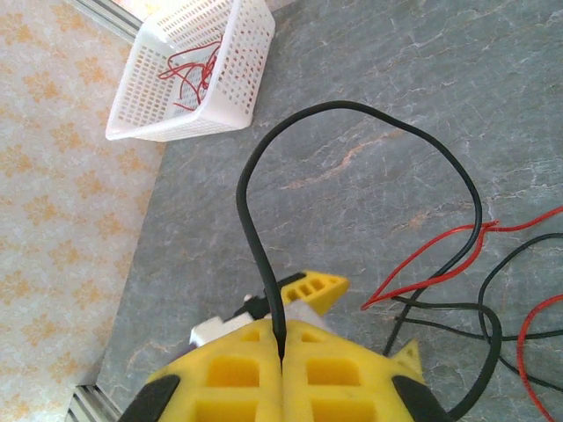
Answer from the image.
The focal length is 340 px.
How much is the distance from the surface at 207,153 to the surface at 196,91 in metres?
0.152 m

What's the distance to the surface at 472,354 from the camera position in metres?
0.264 m

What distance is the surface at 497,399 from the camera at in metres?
0.247 m

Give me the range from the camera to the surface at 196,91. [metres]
0.661 m

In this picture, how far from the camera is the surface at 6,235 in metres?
0.584 m

